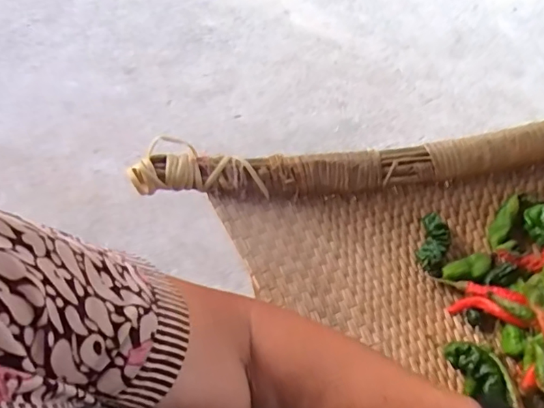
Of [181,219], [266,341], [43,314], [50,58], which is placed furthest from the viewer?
[50,58]

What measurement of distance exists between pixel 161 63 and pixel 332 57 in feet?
1.659

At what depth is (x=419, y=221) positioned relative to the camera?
19.60 inches

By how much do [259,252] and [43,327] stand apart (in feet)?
0.834

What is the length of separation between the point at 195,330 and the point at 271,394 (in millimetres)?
62

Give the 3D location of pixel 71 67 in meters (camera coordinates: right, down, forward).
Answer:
(-0.520, -0.359, 1.339)

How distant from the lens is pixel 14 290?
0.196 meters

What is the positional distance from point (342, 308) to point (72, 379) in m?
0.271

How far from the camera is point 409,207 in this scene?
49.7 centimetres

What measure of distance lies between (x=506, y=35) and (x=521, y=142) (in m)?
1.356

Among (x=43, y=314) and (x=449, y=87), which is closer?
(x=43, y=314)

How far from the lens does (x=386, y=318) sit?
44.7cm

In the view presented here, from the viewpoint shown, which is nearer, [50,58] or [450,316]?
[450,316]

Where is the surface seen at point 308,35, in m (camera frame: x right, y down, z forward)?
(0.117, -0.529, 1.528)

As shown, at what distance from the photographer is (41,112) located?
1.246m

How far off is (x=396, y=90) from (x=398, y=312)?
3.409 ft

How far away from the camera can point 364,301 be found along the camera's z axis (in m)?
0.452

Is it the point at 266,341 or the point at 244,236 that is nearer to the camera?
the point at 266,341

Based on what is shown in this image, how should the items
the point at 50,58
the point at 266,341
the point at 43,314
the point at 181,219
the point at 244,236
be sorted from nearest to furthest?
the point at 43,314, the point at 266,341, the point at 244,236, the point at 181,219, the point at 50,58

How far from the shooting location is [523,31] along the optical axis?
1654 mm

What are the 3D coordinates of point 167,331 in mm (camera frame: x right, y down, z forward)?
(-49, 61, 245)

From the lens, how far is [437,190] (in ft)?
1.636

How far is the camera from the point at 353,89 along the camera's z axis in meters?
1.387
